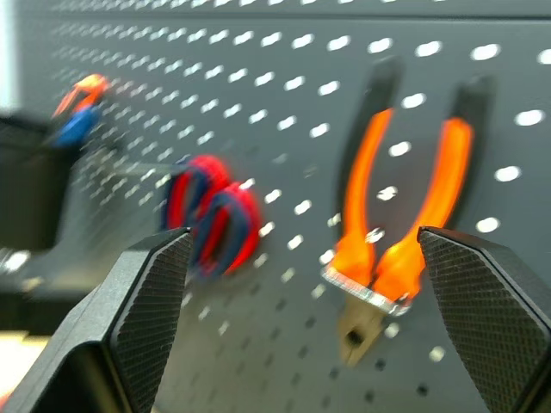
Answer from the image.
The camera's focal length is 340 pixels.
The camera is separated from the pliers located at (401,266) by 145 millimeters.
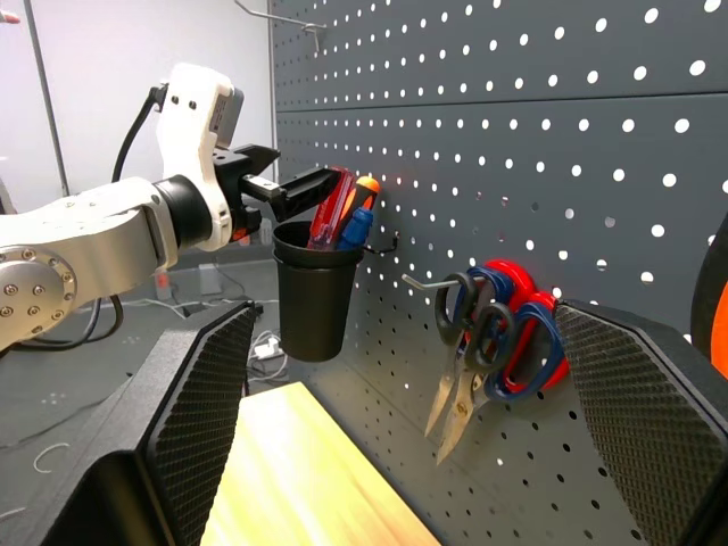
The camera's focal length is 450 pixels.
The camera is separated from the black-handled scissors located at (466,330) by 294 millimeters.
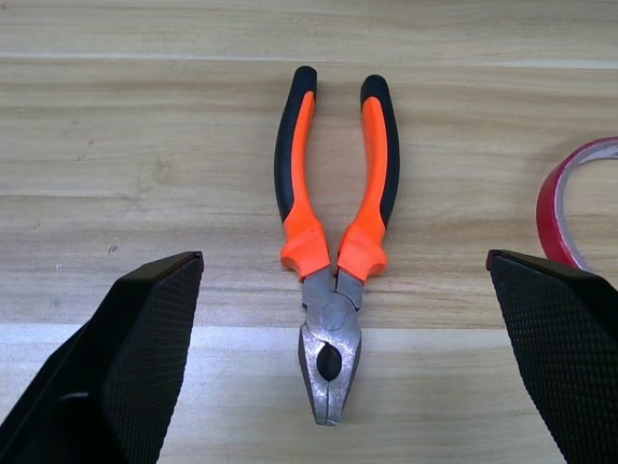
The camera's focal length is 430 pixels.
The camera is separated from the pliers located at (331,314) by 164 millimeters.
